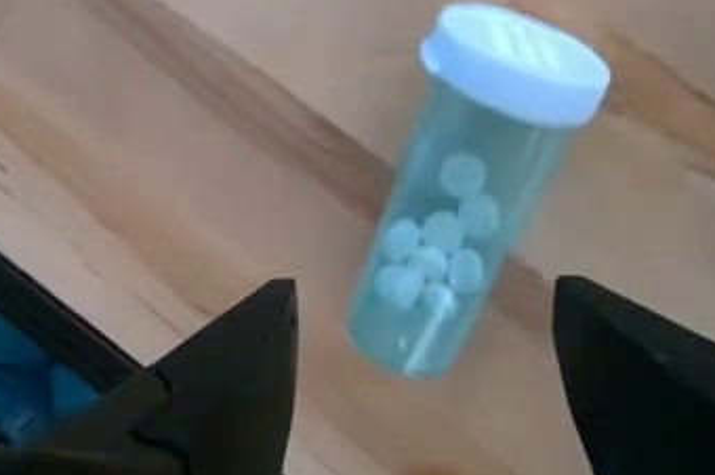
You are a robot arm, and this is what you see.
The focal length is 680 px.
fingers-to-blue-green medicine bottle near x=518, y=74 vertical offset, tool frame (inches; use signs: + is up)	1.5
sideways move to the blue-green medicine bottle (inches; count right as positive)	0.4
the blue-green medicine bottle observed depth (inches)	3.7
